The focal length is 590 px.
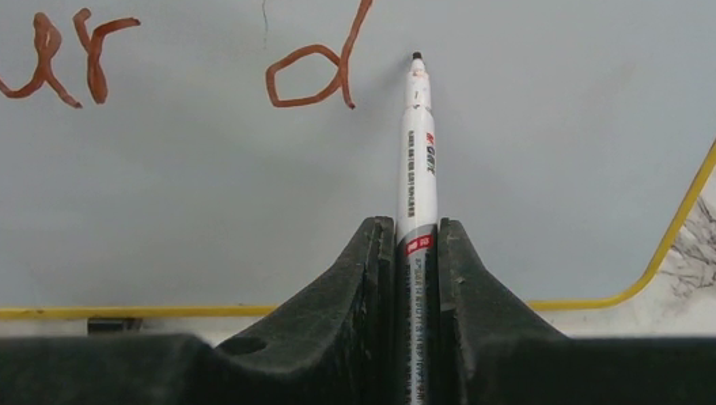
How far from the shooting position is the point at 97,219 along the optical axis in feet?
0.751

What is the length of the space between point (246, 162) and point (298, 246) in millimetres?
46

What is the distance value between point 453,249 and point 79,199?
154 mm

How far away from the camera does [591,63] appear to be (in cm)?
20.1

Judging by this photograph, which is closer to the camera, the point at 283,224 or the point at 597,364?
the point at 597,364

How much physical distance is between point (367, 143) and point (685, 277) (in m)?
0.236

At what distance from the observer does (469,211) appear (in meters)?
0.242

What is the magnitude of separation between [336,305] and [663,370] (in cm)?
6.7

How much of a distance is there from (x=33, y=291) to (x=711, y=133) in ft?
0.914

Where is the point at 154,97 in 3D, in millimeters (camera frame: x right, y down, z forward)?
(-65, -34, 199)

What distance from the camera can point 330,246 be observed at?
24.8 centimetres

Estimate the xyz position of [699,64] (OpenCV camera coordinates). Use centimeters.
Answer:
(12.9, -5.2, 20.5)

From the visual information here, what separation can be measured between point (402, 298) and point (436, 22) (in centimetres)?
10.3

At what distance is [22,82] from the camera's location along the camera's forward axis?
19.3 centimetres

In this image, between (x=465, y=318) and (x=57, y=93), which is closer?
(x=465, y=318)

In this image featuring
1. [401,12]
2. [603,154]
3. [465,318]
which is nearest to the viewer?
[465,318]

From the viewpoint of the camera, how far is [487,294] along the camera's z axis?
0.318 feet

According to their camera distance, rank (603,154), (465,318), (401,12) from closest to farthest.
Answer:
(465,318) → (401,12) → (603,154)

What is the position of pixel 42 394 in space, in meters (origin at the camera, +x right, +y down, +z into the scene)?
(-0.017, 0.011, 0.036)

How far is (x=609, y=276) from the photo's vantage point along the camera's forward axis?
0.907 feet

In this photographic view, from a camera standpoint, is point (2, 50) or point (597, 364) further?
point (2, 50)

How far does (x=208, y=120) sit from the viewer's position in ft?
0.675

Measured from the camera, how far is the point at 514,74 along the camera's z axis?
202 millimetres
